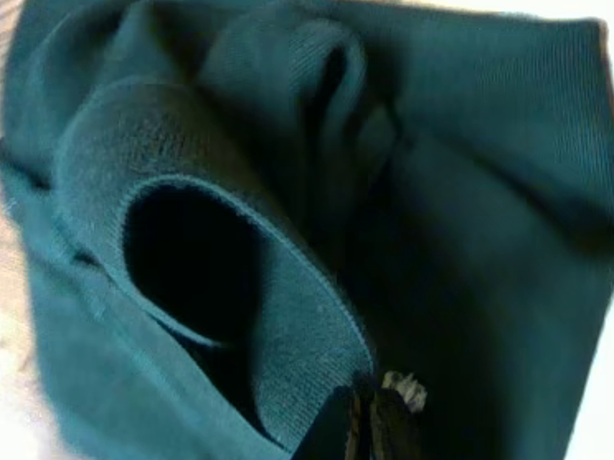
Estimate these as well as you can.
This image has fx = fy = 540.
the point at (527,284) depth estimate (centimetres): 14.0
the point at (358,243)/the point at (4,287) closer to camera: point at (358,243)
distant one of the point at (519,30), the point at (377,18): point at (377,18)
the point at (164,162) camera depth (centimetres): 12.3
the point at (441,42) depth from viewpoint (centimetres): 14.2
